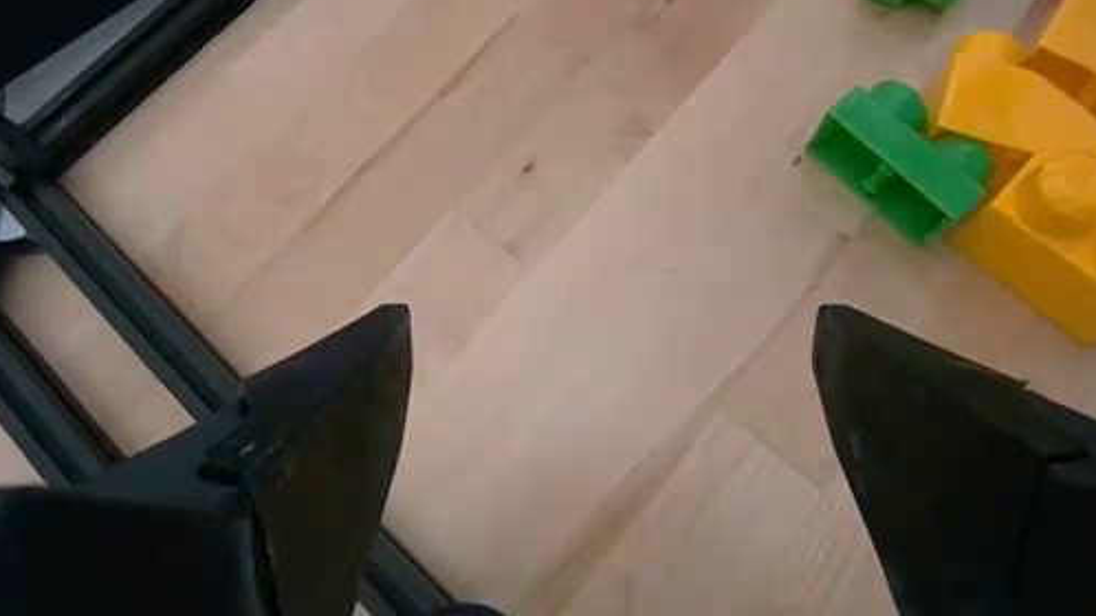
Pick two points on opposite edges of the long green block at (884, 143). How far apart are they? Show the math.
Physical size: about 6.4 cm
Edge pixels: (836, 105), (971, 212)
Size in pixels = sqrt((971 - 836)^2 + (212 - 105)^2) = 172 px
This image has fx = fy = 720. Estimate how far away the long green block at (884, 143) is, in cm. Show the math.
Distance = focal length * physical size / size in pixels = 720 * 6.4 / 172 = 26.8 cm
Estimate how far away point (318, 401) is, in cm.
7.5
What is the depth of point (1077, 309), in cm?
26.2
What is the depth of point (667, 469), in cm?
27.2
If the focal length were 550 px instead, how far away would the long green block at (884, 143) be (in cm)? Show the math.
Distance = focal length * physical size / size in pixels = 550 * 6.4 / 172 = 20.5 cm
